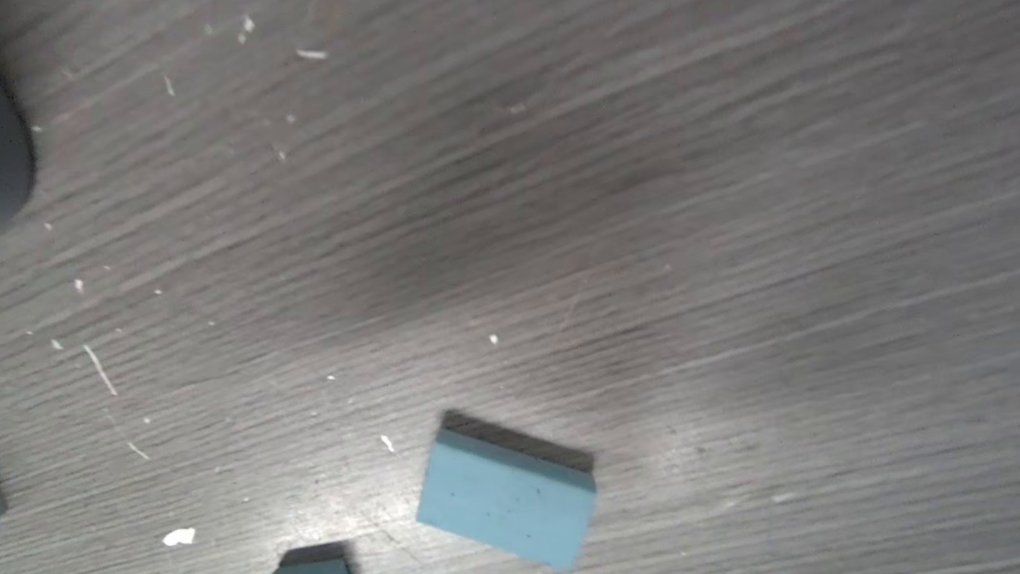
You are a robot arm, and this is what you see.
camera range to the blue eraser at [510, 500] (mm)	137
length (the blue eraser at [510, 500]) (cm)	4.4
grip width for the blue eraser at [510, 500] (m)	0.025
